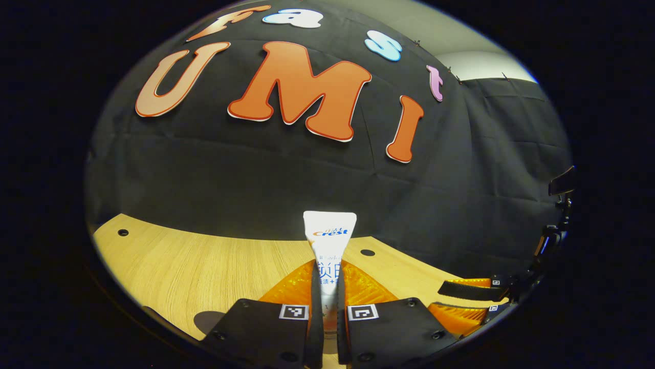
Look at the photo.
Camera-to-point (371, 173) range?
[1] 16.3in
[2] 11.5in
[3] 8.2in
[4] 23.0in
4
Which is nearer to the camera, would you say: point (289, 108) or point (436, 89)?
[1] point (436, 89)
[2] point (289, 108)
2
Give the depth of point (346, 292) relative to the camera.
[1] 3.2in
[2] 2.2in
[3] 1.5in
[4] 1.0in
1
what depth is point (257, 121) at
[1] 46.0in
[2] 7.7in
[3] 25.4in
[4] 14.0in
4
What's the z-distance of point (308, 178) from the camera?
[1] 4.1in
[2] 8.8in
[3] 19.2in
3
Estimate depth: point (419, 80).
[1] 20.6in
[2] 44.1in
1
